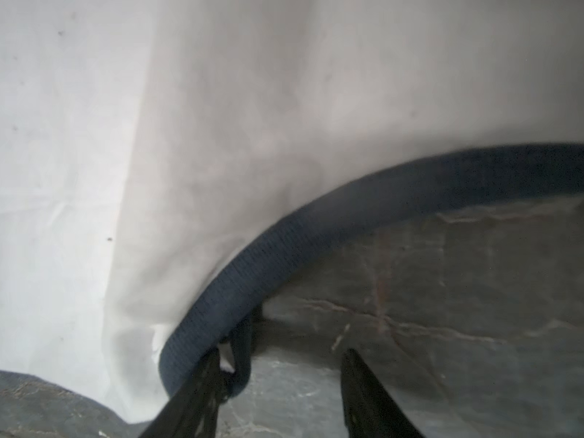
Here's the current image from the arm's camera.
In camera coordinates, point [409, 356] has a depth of 3.6 in.
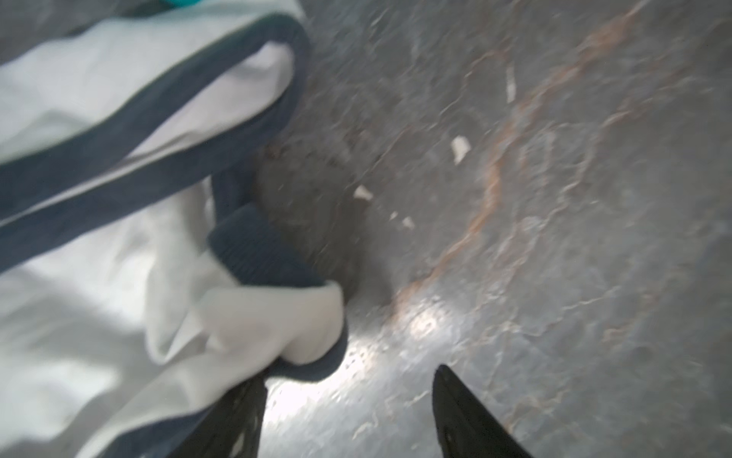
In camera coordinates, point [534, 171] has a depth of 4.6 in.
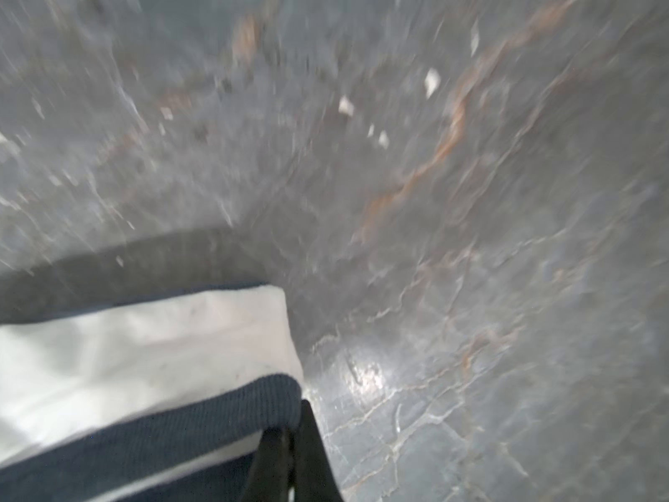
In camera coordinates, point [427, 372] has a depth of 5.9 in.
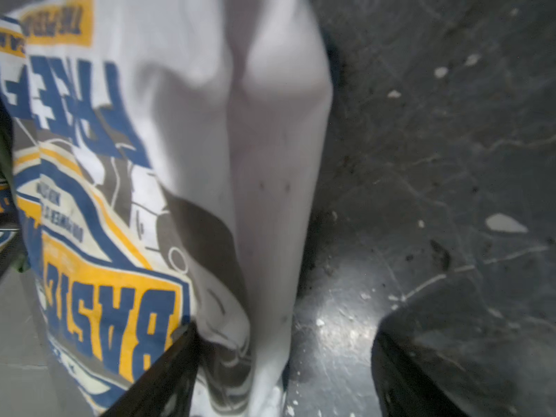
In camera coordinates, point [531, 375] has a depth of 2.7 in.
